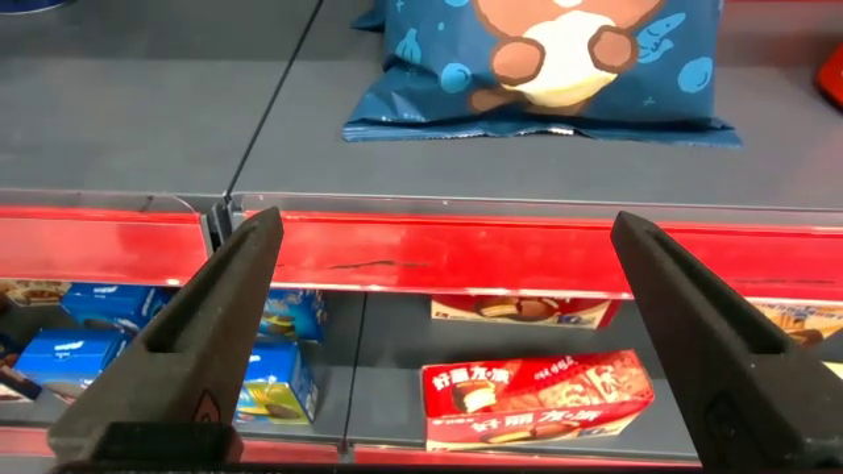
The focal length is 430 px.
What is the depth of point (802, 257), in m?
0.20
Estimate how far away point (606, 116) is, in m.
0.22
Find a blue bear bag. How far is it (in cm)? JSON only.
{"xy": [540, 59], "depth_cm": 19.8}
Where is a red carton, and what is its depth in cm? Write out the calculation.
Location: (534, 389)
Edges: (425, 408), (653, 390)
Span in pixels = sqrt((653 - 425)^2 + (408 - 390)^2) = 229 px
Actual span ≈ 24.6 cm
Distance = focal length * actual span / span in pixels = 430 * 24.6 / 229 = 46.2 cm
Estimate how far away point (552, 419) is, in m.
0.47
